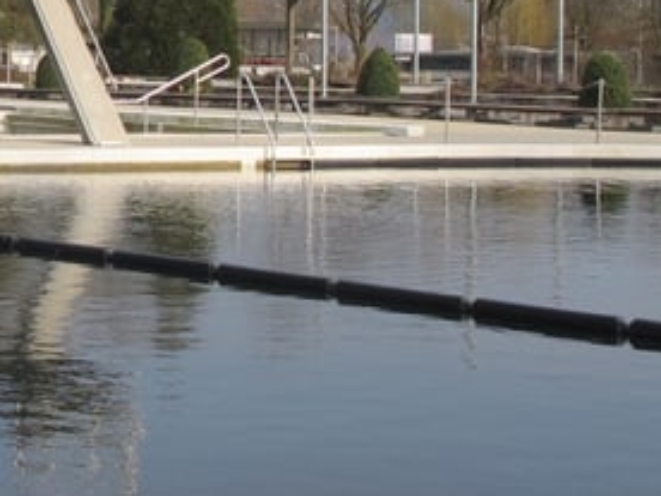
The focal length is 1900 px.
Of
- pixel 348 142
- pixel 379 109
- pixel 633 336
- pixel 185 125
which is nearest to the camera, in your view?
pixel 633 336

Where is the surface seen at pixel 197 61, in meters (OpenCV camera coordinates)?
(-3.64, -5.12, 51.97)

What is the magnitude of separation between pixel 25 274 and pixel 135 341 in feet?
11.7

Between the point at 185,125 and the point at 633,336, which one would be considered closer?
the point at 633,336

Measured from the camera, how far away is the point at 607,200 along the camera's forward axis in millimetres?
23341

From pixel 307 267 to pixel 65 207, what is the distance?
5907 millimetres

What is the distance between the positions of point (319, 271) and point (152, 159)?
1147 centimetres

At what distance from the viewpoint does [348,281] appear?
14.4 meters

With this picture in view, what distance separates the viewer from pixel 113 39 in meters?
61.0

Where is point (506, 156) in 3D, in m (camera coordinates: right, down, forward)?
(2.71, -1.40, 29.37)

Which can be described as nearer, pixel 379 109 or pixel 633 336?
pixel 633 336

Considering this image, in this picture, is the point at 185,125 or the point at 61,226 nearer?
the point at 61,226

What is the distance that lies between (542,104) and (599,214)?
2595 cm

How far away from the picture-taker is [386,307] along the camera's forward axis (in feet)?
45.6

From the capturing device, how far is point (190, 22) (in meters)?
58.9

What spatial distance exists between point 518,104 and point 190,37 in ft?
43.7

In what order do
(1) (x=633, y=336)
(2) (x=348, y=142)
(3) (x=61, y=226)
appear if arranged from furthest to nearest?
(2) (x=348, y=142)
(3) (x=61, y=226)
(1) (x=633, y=336)

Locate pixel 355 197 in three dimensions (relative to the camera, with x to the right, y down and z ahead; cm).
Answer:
(30, -61, 2300)

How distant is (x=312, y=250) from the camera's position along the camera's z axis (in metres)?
16.8

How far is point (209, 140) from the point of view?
95.1 feet

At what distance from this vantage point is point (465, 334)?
41.7 feet

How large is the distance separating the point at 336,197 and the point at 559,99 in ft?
89.5

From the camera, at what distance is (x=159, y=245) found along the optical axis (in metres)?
17.0
